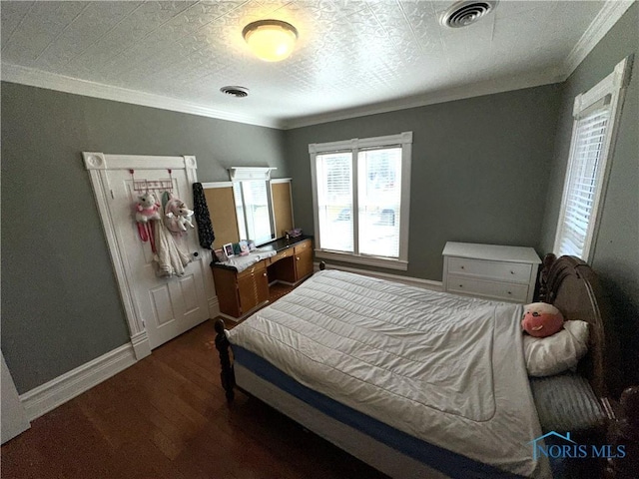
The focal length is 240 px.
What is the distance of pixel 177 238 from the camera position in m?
2.76

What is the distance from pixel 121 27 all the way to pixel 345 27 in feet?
4.24

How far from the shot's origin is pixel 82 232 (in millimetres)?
2096

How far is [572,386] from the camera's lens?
1.09 m

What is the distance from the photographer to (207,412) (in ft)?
6.18

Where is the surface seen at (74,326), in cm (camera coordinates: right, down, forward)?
(-212, 76, 209)

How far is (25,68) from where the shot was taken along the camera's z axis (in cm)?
171

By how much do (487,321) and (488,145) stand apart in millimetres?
2108

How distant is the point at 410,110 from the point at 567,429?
3178 millimetres

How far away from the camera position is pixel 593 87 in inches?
63.0

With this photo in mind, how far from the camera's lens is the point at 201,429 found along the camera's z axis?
5.77 feet

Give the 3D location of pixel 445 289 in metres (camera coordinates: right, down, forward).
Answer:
(1.49, 0.60, 2.86)

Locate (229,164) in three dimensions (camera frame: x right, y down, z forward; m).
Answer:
(-1.22, -1.02, 3.26)

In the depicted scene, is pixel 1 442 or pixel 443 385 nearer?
pixel 443 385

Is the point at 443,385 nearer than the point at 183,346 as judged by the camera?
Yes

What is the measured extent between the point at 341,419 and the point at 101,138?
293 centimetres

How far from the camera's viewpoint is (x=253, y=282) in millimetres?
3197

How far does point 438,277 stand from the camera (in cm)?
333

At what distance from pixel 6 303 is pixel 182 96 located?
2.28m

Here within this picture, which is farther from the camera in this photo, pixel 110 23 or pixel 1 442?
pixel 1 442

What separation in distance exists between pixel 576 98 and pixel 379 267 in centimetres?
264

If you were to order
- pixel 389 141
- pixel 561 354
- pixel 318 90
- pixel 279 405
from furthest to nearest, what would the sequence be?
pixel 389 141 → pixel 318 90 → pixel 279 405 → pixel 561 354

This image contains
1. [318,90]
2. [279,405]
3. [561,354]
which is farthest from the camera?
[318,90]
